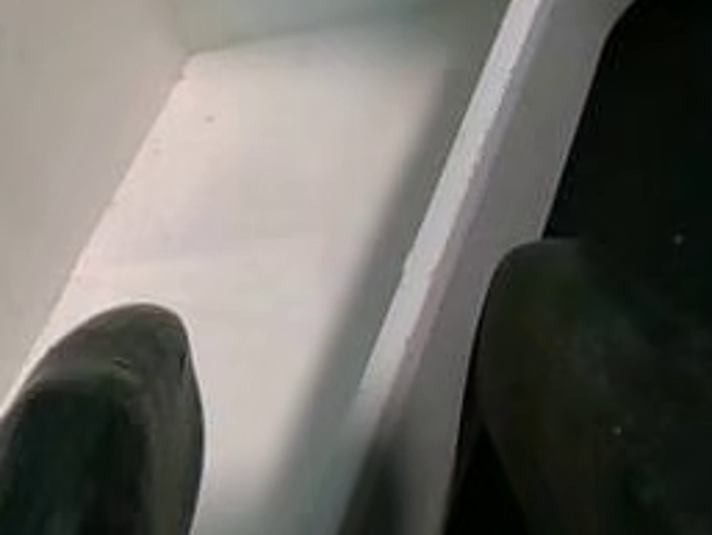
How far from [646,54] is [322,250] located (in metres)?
0.046

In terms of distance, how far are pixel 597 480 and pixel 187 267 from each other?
8.2cm

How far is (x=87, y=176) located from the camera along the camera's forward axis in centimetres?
15.0

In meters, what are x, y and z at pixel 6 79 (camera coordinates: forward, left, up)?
(0.134, 0.043, 0.023)

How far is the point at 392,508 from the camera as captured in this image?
0.090m

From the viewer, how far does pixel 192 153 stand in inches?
6.30

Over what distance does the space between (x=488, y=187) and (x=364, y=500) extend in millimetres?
33

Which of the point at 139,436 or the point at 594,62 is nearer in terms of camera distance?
the point at 139,436

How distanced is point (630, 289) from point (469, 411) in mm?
23

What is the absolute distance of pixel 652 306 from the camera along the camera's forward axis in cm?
8.5

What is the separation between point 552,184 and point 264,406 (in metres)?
0.040

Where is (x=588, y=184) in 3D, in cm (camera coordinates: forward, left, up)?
(13.0, -2.6, 0.9)

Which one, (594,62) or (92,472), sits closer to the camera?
(92,472)

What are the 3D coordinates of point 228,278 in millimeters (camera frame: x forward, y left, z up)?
(143, 16, -1)

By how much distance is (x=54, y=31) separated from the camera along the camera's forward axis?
0.463ft

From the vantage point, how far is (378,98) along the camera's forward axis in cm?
15.9

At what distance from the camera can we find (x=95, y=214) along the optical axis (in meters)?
0.153

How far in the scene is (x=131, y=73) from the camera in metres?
0.158

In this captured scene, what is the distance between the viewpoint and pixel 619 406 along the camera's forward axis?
0.074 m

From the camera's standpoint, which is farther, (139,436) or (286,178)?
(286,178)

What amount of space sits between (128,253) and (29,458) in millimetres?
83
